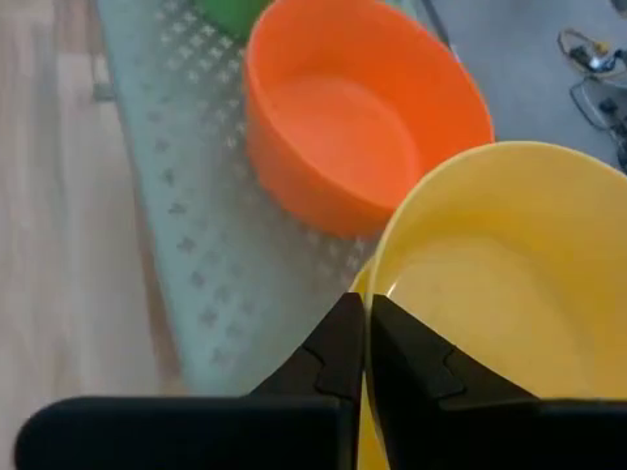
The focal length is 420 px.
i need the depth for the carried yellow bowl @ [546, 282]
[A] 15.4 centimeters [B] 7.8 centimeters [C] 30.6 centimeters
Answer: [A]
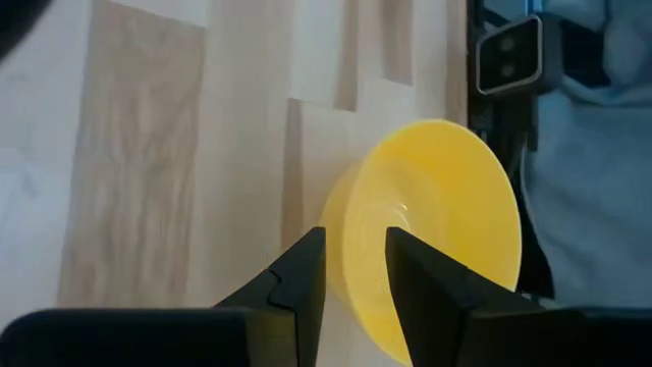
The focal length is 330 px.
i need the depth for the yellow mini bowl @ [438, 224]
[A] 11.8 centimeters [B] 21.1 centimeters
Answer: [B]
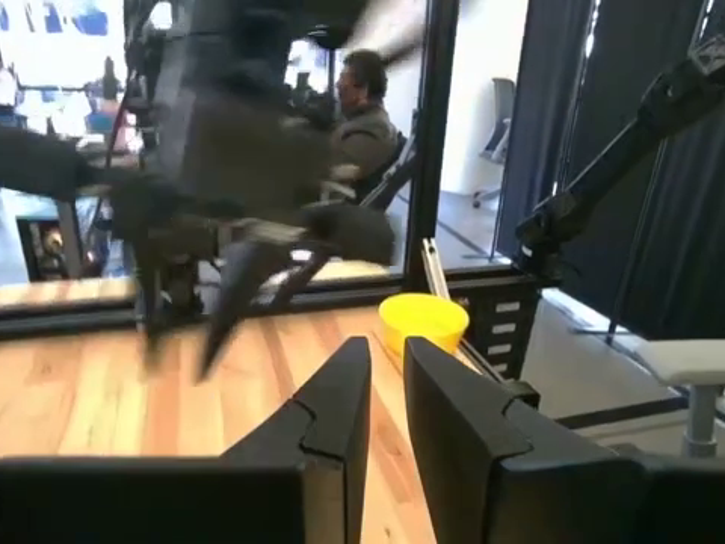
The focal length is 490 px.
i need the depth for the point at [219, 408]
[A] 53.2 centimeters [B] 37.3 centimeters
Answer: [A]
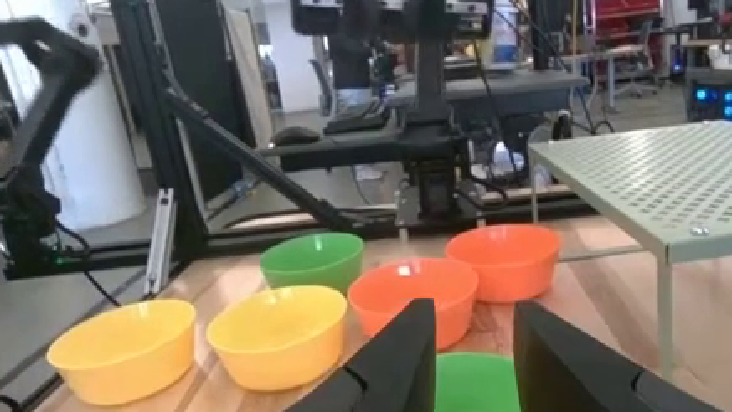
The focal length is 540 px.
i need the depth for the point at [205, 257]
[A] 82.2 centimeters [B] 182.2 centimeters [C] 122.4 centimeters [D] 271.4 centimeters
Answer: [A]
